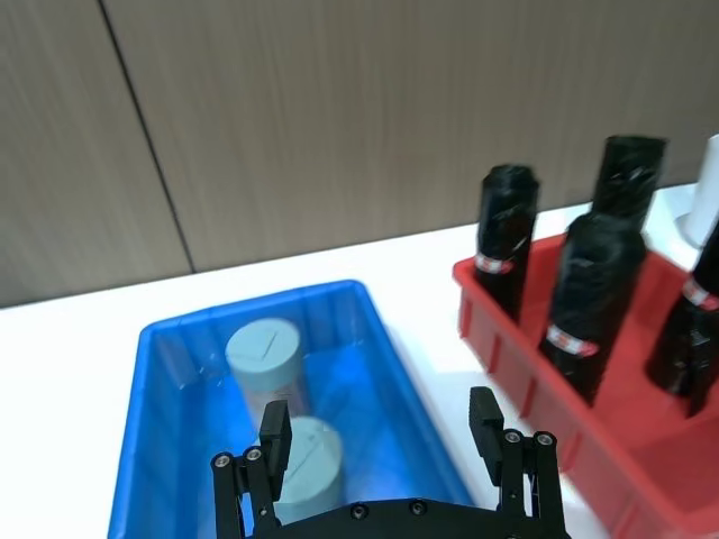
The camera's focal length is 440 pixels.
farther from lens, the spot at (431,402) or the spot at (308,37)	the spot at (308,37)
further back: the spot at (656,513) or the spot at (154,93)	the spot at (154,93)
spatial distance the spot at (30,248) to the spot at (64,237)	35 millimeters
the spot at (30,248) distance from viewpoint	449 millimeters
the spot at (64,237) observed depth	452 millimeters
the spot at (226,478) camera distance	150 millimeters
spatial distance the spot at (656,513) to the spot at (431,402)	169 millimeters
